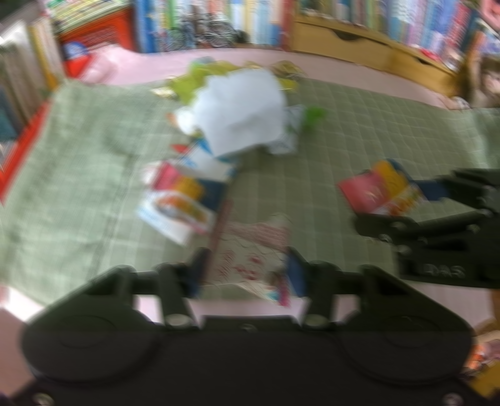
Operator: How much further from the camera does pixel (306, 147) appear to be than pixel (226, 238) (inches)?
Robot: 5.8 in
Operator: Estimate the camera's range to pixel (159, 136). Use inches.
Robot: 11.4 in
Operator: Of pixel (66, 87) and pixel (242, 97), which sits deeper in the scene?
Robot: pixel (66, 87)
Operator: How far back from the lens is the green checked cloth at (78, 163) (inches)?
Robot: 10.4 in
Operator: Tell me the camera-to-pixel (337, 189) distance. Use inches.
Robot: 10.2 in
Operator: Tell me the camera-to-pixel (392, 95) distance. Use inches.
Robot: 15.2 in
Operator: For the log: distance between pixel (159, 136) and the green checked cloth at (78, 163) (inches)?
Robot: 5.0 in
